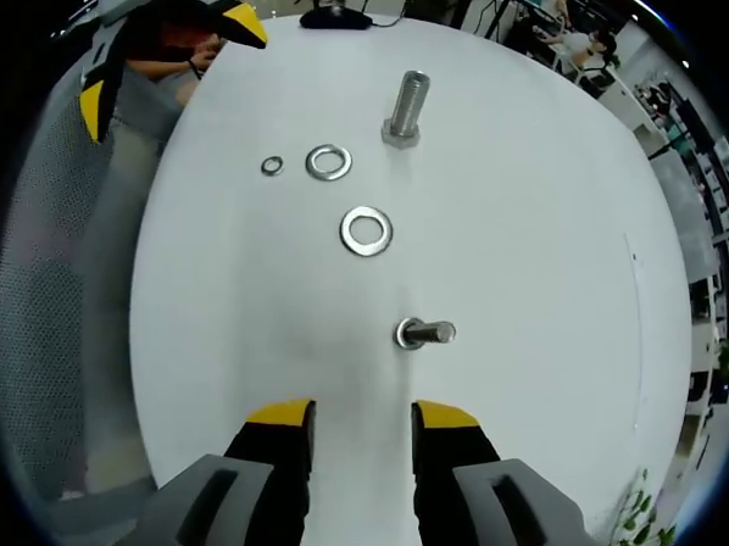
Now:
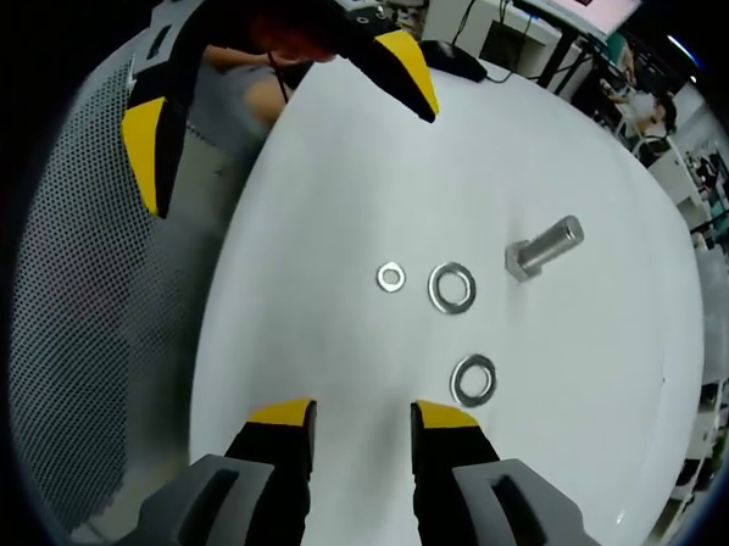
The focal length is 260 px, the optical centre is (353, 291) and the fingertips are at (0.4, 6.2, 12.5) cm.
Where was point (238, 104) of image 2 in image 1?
[162, 95]
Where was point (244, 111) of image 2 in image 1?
[164, 96]
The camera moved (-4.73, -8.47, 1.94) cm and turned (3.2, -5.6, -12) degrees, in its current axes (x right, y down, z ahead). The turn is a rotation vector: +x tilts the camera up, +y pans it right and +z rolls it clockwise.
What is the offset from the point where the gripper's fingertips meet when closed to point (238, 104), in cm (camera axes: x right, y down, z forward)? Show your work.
Match in image 1: (162, 95)
Lens distortion: too large to triangulate
Estimated depth ≈ 16.3 cm
Right of the camera ≈ -9.9 cm
Down from the camera ≈ -16.0 cm
From the fingertips = (right, down, depth) - fingertips = (-9.9, -16.0, 16.3) - (0.4, 6.2, 12.5) = (-10.3, -22.2, 3.8) cm
Is that point where the fingertips would close? no
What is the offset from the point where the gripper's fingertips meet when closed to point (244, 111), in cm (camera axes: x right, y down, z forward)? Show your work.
Match in image 1: (164, 96)
Lens distortion: too large to triangulate
Estimated depth ≈ 17.2 cm
Right of the camera ≈ -9.5 cm
Down from the camera ≈ -15.7 cm
From the fingertips = (right, down, depth) - fingertips = (-9.5, -15.7, 17.2) - (0.4, 6.2, 12.5) = (-9.9, -21.9, 4.7) cm
Is that point where the fingertips would close? no
